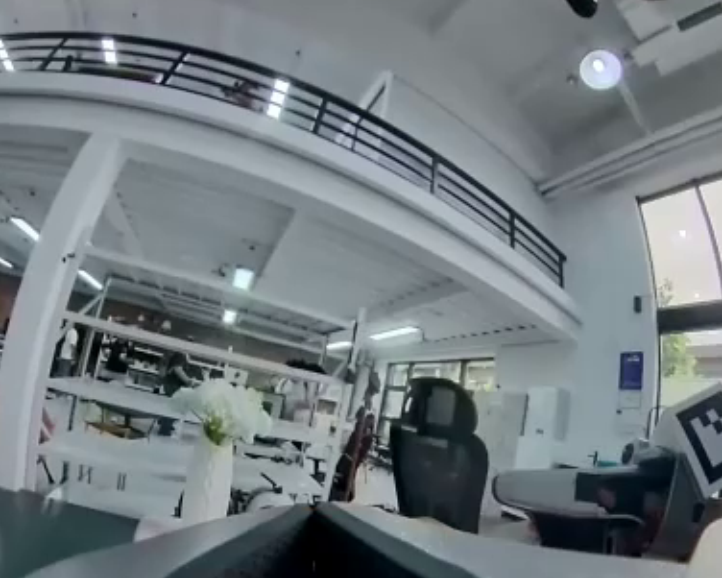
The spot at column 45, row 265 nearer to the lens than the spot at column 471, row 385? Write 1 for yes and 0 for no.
1
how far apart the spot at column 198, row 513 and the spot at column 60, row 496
207 cm
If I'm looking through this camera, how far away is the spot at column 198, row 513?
30 cm
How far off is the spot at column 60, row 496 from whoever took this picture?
95 cm
